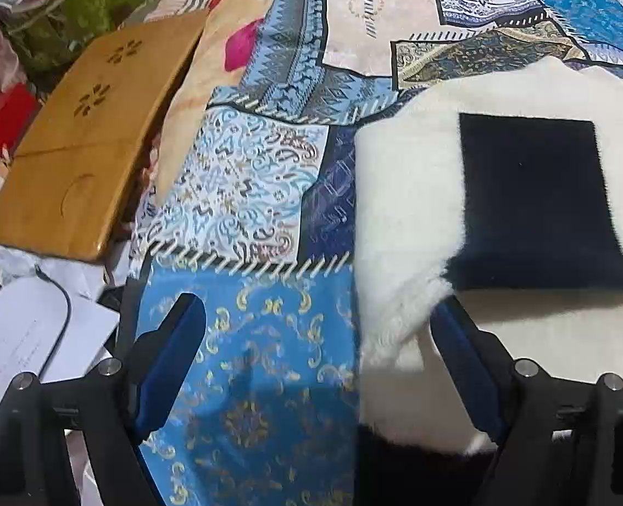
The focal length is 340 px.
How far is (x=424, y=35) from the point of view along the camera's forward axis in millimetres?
373

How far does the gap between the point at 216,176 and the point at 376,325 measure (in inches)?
6.73

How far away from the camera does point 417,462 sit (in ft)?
0.40

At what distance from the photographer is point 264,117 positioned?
286 mm

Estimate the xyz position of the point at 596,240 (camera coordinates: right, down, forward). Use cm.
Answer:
(15.9, -0.1, 13.9)

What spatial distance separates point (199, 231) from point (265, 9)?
36.7cm

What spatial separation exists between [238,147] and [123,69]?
405 mm

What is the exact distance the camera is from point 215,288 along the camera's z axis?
0.747ft

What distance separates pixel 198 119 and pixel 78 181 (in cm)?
20.6

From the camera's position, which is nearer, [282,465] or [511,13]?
[282,465]

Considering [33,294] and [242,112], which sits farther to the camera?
[33,294]

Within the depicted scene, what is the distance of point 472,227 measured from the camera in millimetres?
162

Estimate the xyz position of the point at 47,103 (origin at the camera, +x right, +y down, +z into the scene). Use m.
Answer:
(-0.526, -0.271, 0.465)

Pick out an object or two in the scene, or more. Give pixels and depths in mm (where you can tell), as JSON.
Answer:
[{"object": "wooden lap tray", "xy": [96, 141], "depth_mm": 389}, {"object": "patchwork bedspread", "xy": [261, 196], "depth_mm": 252}, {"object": "cable", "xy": [65, 324]}]

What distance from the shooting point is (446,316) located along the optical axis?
10.2 centimetres

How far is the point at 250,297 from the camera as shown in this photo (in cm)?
22.4

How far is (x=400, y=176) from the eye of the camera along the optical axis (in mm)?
184
